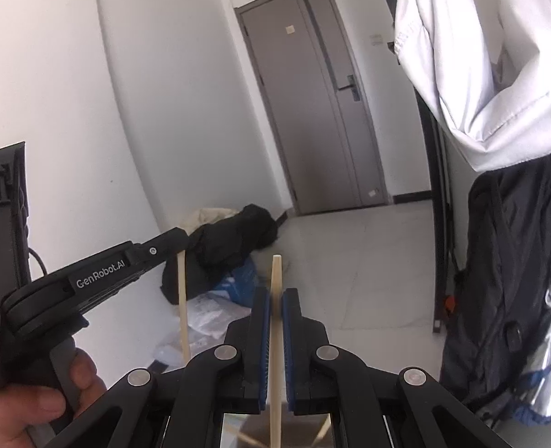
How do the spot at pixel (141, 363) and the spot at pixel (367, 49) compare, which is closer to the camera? the spot at pixel (141, 363)
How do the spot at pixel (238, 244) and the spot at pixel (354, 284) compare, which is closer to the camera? the spot at pixel (238, 244)
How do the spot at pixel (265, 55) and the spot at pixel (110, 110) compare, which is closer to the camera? the spot at pixel (110, 110)
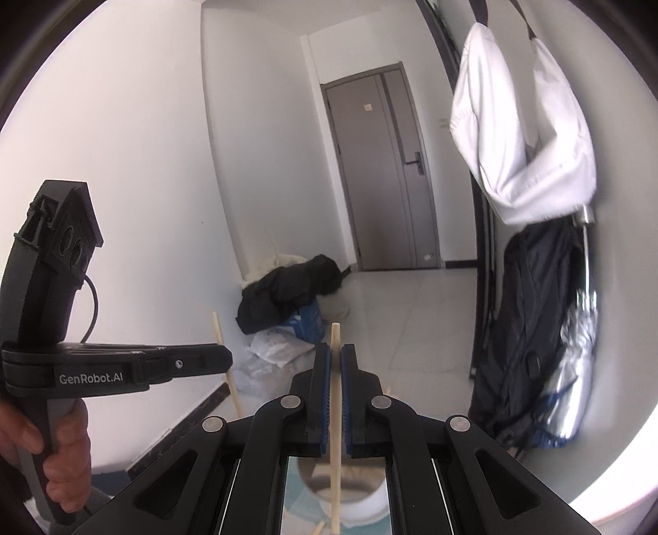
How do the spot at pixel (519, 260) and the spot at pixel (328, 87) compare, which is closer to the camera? the spot at pixel (519, 260)
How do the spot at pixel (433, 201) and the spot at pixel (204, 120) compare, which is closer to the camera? the spot at pixel (204, 120)
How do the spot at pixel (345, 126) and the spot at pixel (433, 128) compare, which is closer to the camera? the spot at pixel (433, 128)
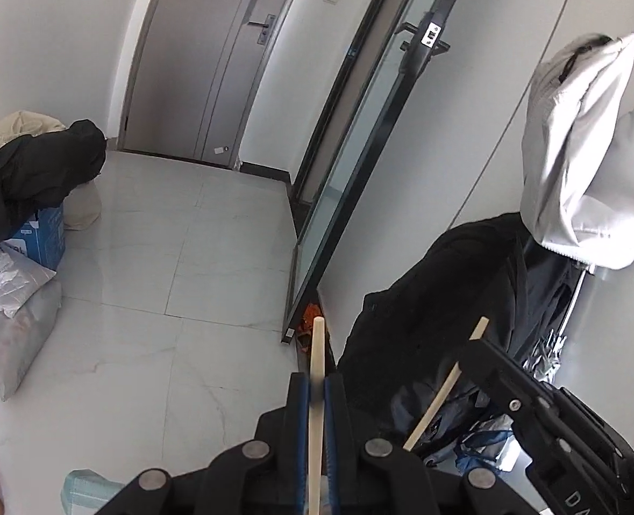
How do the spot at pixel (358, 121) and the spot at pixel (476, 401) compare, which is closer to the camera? the spot at pixel (476, 401)
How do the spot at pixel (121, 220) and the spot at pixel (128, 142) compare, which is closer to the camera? the spot at pixel (121, 220)
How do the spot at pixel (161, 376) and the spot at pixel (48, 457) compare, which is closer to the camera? the spot at pixel (48, 457)
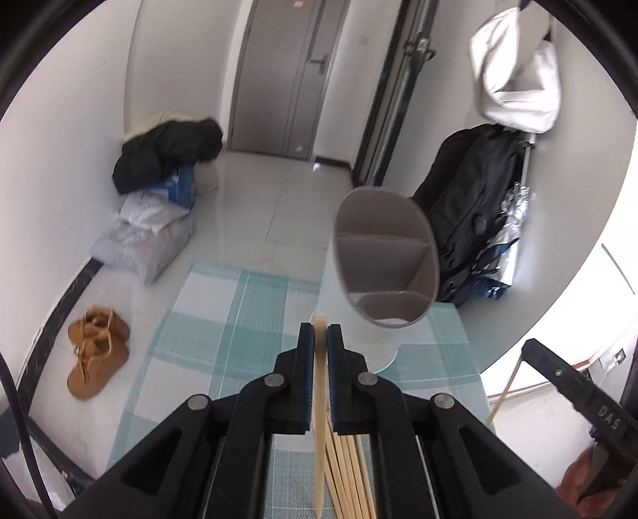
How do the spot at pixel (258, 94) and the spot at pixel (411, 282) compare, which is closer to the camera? the spot at pixel (411, 282)
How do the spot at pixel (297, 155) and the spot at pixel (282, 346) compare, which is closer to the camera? the spot at pixel (282, 346)
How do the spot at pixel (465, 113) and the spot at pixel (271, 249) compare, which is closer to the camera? the spot at pixel (465, 113)
